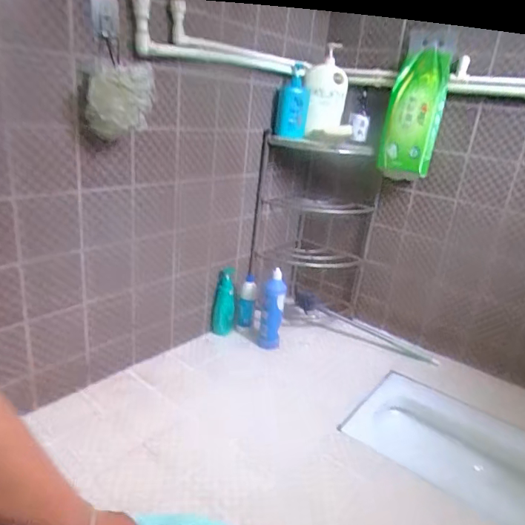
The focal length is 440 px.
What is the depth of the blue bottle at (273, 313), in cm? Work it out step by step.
Endpoints: (277, 267), (266, 349)
Actual span ~ 28.5 cm
Apparent span = sqrt((277 - 266)**2 + (349 - 267)**2) = 83 px
Depth = focal length * actual span / apparent span = 440 * 28.5 / 83 = 151.1 cm
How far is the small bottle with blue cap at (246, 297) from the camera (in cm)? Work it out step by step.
Endpoints: (251, 273), (242, 328)
Actual span ~ 20.4 cm
Apparent span = sqrt((251 - 242)**2 + (328 - 273)**2) = 56 px
Depth = focal length * actual span / apparent span = 440 * 20.4 / 56 = 160.3 cm
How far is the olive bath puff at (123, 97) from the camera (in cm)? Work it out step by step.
Endpoints: (107, 63), (107, 141)
Actual span ~ 17.5 cm
Apparent span = 141 - 63 = 78 px
Depth = focal length * actual span / apparent span = 440 * 17.5 / 78 = 98.7 cm
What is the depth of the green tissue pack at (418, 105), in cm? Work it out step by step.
Endpoints: (429, 46), (399, 179)
Actual span ~ 41.3 cm
Apparent span = sqrt((429 - 399)**2 + (179 - 46)**2) = 136 px
Depth = focal length * actual span / apparent span = 440 * 41.3 / 136 = 133.6 cm
